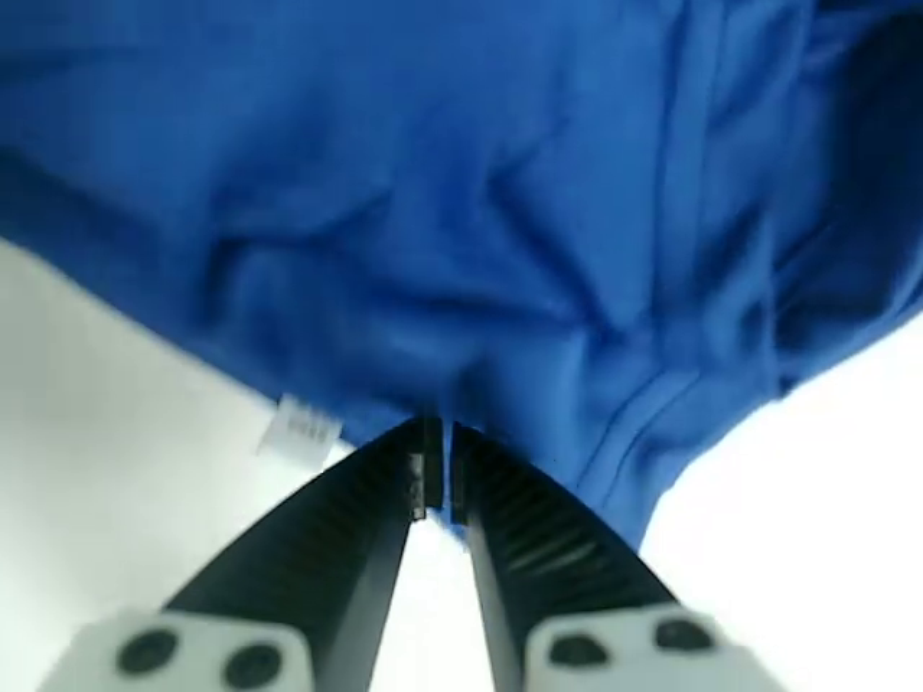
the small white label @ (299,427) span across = 1.6cm.
